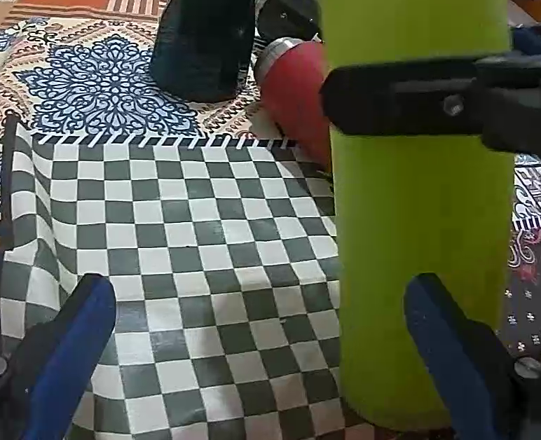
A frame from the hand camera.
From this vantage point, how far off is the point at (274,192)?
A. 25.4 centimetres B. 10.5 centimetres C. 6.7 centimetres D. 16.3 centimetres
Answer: A
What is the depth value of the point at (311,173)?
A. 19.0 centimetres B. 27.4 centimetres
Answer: B
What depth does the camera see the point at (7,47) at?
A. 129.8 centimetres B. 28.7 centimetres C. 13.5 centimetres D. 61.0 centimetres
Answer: B
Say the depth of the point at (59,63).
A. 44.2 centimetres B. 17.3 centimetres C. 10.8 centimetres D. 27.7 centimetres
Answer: D
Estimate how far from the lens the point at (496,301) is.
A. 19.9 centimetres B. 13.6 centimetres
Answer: B
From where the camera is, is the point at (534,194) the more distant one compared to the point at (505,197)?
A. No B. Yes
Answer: B
